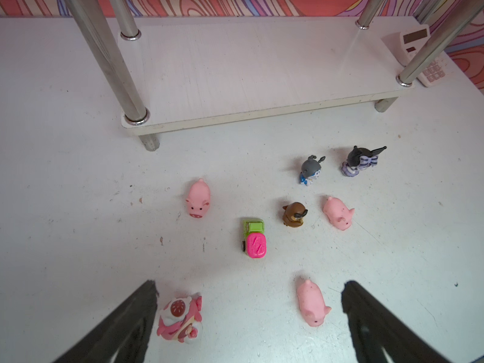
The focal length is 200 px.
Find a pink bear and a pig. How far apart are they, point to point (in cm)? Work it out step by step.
Pink bear: at (179, 317), depth ≈ 18.8 cm
Pig: at (312, 303), depth ≈ 24.3 cm
Difference across the image ≈ 14.2 cm
Depth difference = 24.3 - 18.8 = 5.5 cm
Total distance = √(difference across the image² + depth difference²) = √(14.2² + 5.5²) = 15.2 cm
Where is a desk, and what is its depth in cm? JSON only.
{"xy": [51, 220], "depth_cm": 26.3}
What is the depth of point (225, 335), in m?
0.24
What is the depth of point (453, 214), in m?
0.35
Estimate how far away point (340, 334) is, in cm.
25.4
